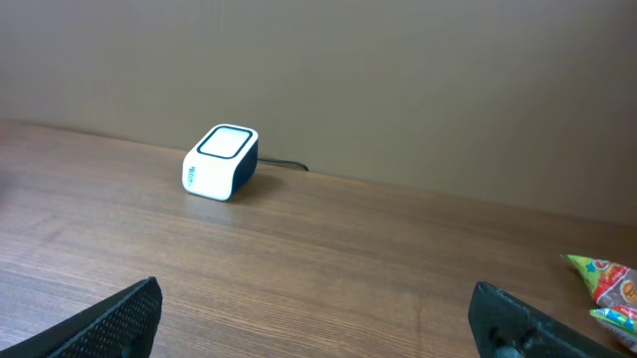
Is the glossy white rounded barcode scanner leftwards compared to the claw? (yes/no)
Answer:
Yes
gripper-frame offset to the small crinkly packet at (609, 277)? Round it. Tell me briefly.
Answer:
It's 34 cm right, 19 cm down and 22 cm forward.
